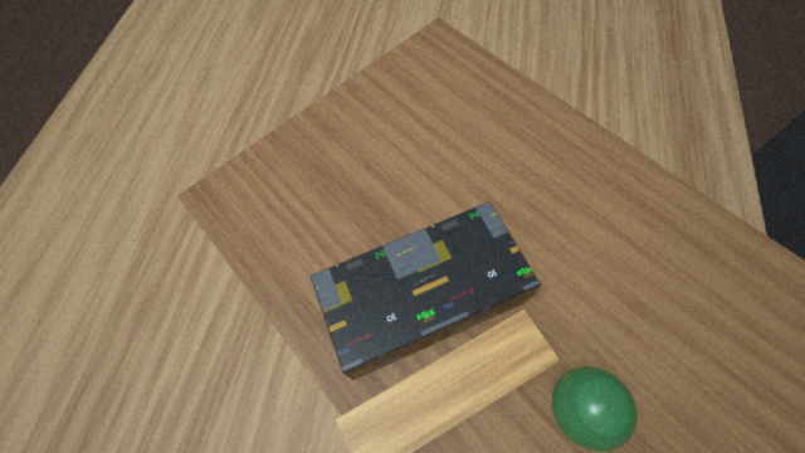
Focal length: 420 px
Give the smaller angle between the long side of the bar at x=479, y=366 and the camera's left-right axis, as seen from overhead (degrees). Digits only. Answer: 29
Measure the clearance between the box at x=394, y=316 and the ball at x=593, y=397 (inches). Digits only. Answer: 1.7
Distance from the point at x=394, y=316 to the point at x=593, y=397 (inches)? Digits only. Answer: 4.1
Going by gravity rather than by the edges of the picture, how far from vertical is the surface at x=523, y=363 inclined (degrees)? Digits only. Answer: 90
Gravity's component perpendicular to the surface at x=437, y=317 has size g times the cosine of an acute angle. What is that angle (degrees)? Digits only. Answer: 0
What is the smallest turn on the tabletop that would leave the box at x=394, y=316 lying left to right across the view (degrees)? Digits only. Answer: 23
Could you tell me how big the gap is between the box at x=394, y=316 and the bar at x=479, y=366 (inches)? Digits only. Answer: 0.2
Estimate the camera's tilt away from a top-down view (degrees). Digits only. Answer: 27
